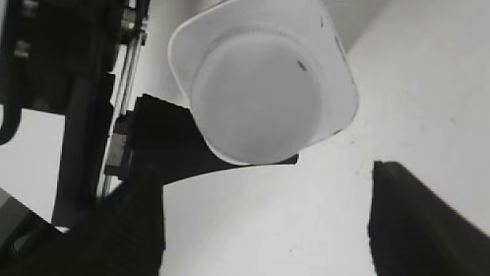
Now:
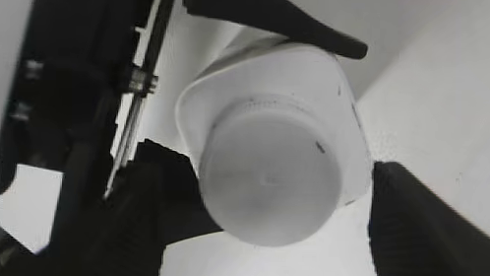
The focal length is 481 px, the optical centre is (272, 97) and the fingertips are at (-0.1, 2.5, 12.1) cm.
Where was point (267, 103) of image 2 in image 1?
[253, 31]
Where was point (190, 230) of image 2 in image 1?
[191, 168]
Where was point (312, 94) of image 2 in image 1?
[297, 25]
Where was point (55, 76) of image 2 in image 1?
[50, 14]
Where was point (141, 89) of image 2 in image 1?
[132, 27]
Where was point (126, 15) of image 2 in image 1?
out of view
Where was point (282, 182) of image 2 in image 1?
[268, 99]
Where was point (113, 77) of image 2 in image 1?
[105, 18]
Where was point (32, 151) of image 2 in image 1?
[35, 93]
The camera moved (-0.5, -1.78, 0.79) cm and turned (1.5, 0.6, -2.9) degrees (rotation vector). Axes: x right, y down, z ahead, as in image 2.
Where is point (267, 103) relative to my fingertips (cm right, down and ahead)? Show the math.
In image 1: (253, 31)
Lens distortion: small
With the camera's turn undone = (253, 31) rotated by (-1.5, -0.6, 2.9) degrees = (251, 43)
Parallax in y = 43 - 103 = -60 px
Pixels from centre = 43 - 97 = -54 px
Depth = (focal length · move down - pixels from centre · move ahead) / parallax = (481 · (-1.78) - (-54) · 0.79) / (-60) = (-856.18 - (-42.66)) / (-60) = -813.52 / (-60) = 13.6 cm
Right of the camera = (x - centre x) · depth / focal length = (267 - 272) · 13.6 / 481 = -0.1 cm
Down from the camera = (y - centre y) · depth / focal length = (103 - 97) · 13.6 / 481 = 0.2 cm
From the fingertips = (right, down, depth) - fingertips = (-0.1, 0.2, 13.6) - (-0.1, 2.5, 12.1) = (0.0, -2.3, 1.5) cm
Would the fingertips close on that exact spot? no
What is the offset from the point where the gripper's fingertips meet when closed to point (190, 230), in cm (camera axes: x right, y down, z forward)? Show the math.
In image 1: (191, 168)
Lens distortion: small
With the camera's turn undone = (191, 168) rotated by (-1.5, -0.6, 2.9) degrees = (182, 177)
Parallax in y = 177 - 230 = -53 px
Pixels from centre = 177 - 97 = 80 px
Depth = (focal length · move down - pixels from centre · move ahead) / parallax = (481 · (-1.78) - 80 · 0.79) / (-53) = (-856.18 - 63.2) / (-53) = -919.38 / (-53) = 17.3 cm
Right of the camera = (x - centre x) · depth / focal length = (190 - 272) · 17.3 / 481 = -2.9 cm
Down from the camera = (y - centre y) · depth / focal length = (230 - 97) · 17.3 / 481 = 4.8 cm
From the fingertips = (right, down, depth) - fingertips = (-2.9, 4.8, 17.3) - (-0.1, 2.5, 12.1) = (-2.8, 2.3, 5.2) cm
Would the fingertips close on that exact spot? no
